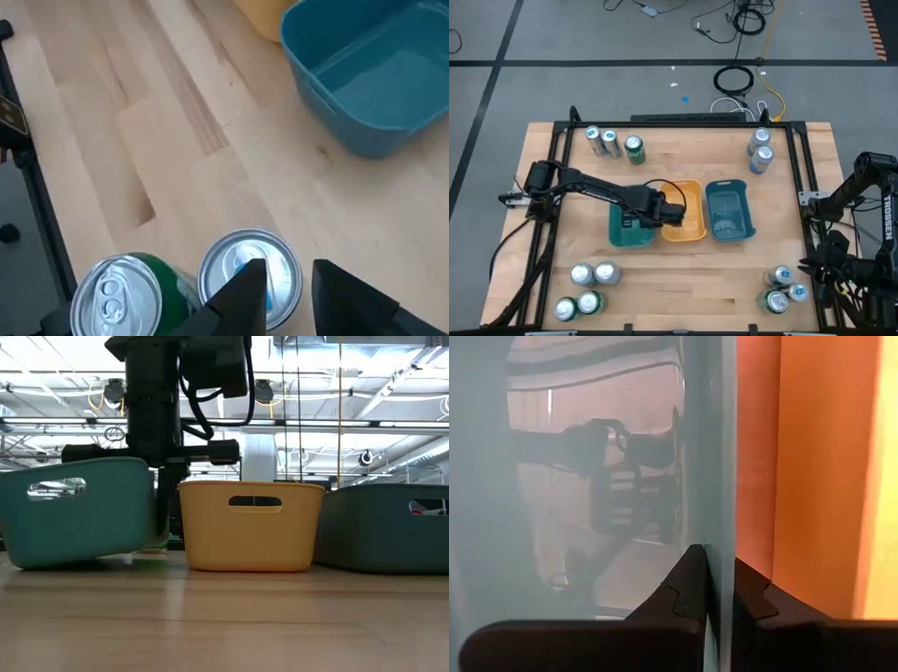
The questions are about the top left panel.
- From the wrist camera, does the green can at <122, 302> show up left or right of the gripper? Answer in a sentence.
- For the green can at <122, 302>, it's left.
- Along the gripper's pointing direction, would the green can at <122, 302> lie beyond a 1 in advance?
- yes
